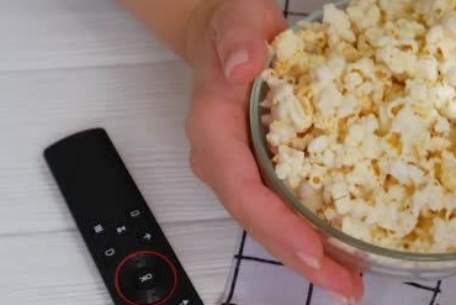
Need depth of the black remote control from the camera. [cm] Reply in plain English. The estimated depth of the black remote control from the camera is 74.4 centimeters.
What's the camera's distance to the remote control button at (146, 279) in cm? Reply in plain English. The depth at the remote control button at (146, 279) is 73.5 centimeters.
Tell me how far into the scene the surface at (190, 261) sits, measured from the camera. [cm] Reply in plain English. The surface at (190, 261) has a depth from the camera of 75.3 centimeters.
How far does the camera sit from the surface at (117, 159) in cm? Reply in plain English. The surface at (117, 159) lies at roughly 77.8 centimeters from the camera.
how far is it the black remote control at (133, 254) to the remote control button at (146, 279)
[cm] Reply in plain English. The vector from the black remote control at (133, 254) to the remote control button at (146, 279) has a length of 1.9 centimeters.
